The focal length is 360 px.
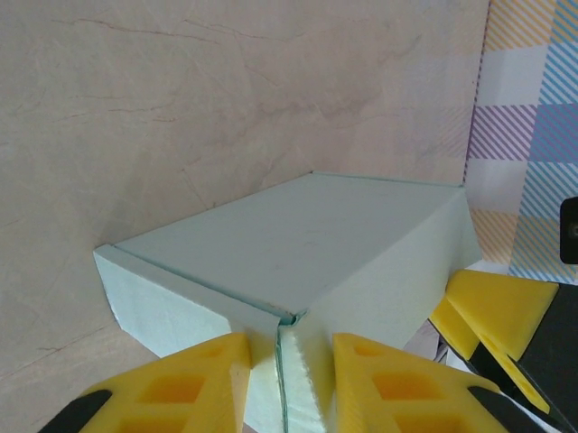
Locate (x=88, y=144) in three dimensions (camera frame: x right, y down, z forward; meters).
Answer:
(-0.076, -0.028, 0.137)

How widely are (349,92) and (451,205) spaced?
146 mm

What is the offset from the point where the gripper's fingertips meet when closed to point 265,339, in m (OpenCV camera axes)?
(-0.005, -0.005, -0.006)

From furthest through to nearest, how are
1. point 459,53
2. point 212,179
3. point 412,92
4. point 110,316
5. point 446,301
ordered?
point 459,53, point 412,92, point 446,301, point 212,179, point 110,316

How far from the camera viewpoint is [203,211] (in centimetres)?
18.5

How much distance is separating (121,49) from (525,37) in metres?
0.643

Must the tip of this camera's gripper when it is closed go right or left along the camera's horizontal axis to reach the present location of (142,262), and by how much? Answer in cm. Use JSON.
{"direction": "left", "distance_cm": 5.3}

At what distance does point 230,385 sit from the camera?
7.0cm

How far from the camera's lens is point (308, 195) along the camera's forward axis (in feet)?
0.634

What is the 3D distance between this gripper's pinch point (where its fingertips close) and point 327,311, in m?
0.015

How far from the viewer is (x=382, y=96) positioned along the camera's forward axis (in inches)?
12.31

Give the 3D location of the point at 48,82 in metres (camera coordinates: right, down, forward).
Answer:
(-0.083, -0.048, 0.124)

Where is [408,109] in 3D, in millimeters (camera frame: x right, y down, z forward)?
(127, -110, 360)

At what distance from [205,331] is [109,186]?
7.9 centimetres

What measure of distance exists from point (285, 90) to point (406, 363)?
0.182 m

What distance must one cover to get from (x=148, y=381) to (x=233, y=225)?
96mm

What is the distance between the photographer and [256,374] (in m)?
0.094

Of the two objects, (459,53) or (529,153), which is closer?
(459,53)

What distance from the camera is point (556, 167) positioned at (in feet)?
1.778

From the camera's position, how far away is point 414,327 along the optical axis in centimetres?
14.1

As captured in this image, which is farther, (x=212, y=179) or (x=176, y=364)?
(x=212, y=179)

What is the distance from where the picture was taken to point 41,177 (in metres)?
0.127

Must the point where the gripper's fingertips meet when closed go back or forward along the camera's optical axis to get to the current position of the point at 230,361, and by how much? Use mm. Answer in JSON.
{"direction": "back", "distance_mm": 19}

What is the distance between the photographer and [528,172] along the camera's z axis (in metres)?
0.566

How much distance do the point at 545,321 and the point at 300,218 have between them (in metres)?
0.104

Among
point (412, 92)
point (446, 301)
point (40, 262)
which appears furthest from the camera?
point (412, 92)

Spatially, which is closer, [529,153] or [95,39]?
[95,39]
